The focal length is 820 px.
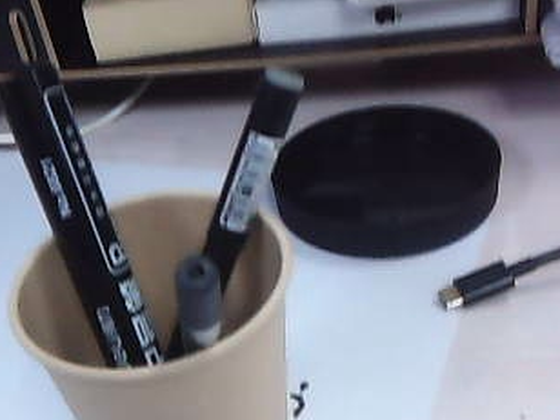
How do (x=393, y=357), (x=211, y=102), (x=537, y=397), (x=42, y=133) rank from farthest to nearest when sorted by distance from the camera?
1. (x=211, y=102)
2. (x=393, y=357)
3. (x=537, y=397)
4. (x=42, y=133)

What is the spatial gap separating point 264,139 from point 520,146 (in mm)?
224

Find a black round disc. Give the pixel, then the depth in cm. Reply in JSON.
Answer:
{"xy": [388, 179], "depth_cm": 39.3}

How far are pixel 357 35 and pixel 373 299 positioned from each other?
0.159 meters

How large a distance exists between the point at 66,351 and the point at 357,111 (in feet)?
0.763

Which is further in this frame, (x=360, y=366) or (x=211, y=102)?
(x=211, y=102)

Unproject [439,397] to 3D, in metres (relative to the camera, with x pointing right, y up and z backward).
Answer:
(0.054, -0.064, -0.287)

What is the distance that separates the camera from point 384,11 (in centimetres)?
42.1

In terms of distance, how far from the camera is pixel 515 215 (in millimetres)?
365

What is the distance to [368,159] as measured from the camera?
1.325 feet

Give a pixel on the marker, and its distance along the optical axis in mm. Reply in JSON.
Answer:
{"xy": [73, 206], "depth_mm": 219}

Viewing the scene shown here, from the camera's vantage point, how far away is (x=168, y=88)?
0.511 meters

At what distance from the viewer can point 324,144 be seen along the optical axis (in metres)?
0.408

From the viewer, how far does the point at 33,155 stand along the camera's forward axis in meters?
0.217

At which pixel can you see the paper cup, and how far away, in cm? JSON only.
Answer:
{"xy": [170, 406], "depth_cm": 19.4}

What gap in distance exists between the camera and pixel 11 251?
388 millimetres

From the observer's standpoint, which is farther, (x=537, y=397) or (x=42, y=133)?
(x=537, y=397)

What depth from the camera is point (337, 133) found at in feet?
1.351

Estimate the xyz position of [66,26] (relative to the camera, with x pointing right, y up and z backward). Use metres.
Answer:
(-0.115, 0.099, -0.443)

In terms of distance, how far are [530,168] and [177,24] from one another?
0.618ft
